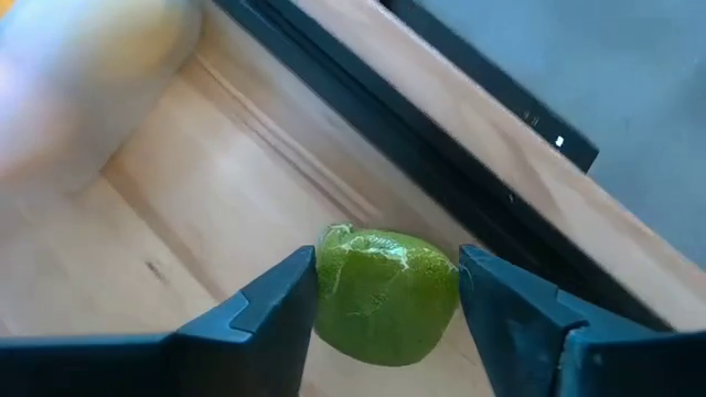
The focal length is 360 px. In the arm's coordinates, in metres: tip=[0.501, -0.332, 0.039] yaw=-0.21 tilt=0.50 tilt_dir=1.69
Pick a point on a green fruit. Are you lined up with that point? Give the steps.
Green fruit: at (385, 292)
Spot straight below the gripper: (394, 259)
Gap right in the image ~ -0.001 m
Gap up in the image ~ -0.008 m
Image right, in the arm's axes = (cos(yaw), sin(yaw)) = (cos(-0.21), sin(-0.21)) = (0.978, -0.208)
Image up, in the arm's axes = (-sin(yaw), cos(yaw)) = (0.208, 0.978)
Move = gap right * image right + gap up * image up = -0.001 * (0.978, -0.208) + (-0.008) * (0.208, 0.978) = (-0.003, -0.008) m
New position = tip + move = (0.501, -0.332) + (-0.003, -0.008) = (0.498, -0.340) m
Distance to move = sqrt((-0.003)**2 + (-0.008)**2) = 0.009 m
Lined up (within 0.02 m)? 0.009 < 0.02, so yes
